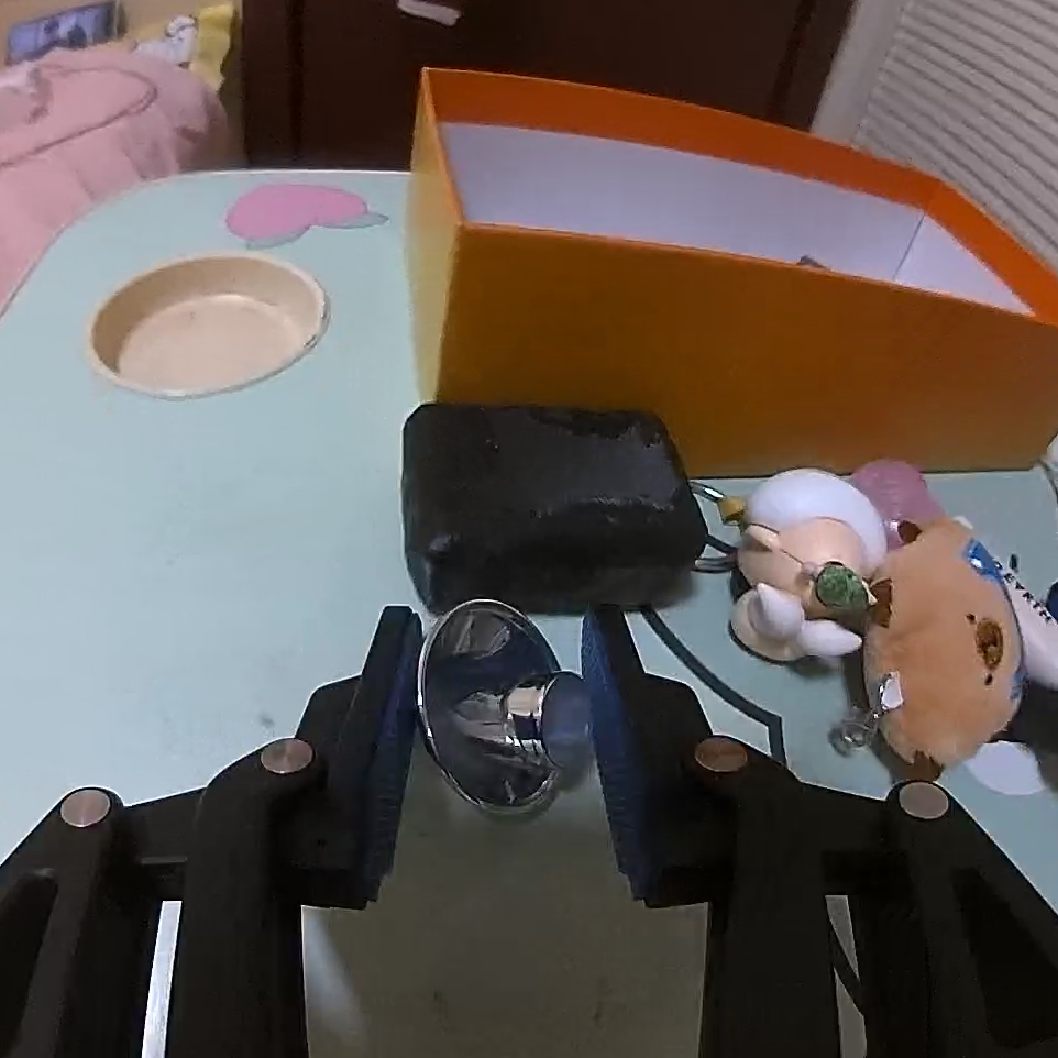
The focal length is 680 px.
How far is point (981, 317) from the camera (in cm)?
14.1
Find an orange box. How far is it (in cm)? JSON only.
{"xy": [797, 298], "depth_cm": 13.1}
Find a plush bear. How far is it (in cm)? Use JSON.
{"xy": [944, 630], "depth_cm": 10.9}
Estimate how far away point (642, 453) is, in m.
0.14
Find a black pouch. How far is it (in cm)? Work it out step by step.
Pixel: (529, 506)
Endpoints: (402, 507), (699, 510)
Size in the image = √((699 − 402)² + (510 − 507)²) = 297 px
Physical size ≈ 5.8 cm
Depth = focal length × physical size ÷ size in the image = 680 × 5.8 ÷ 297 = 13.3 cm
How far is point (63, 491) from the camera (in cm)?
14.1
